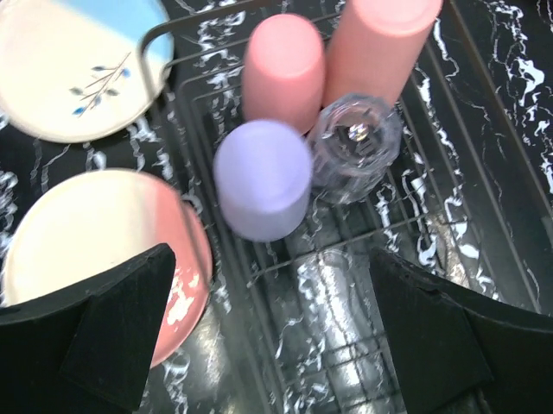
<question>Would the gripper have to move left or right to meet the dish rack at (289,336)? Tell me briefly.</question>
<answer>Looks like right.</answer>
<question>What is the projected distance from the fingertips to the blue-and-cream plate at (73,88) along the approach direction? Tell me briefly.</question>
<answer>About 10.1 inches, forward only.</answer>
<question>Robot self-check: advance 2.6 inches in gripper direction; still short of the dish rack?</question>
<answer>no</answer>
<question>Do we move right or left to line up with the blue-and-cream plate? Answer in a sentence.</question>
<answer>That's left.</answer>
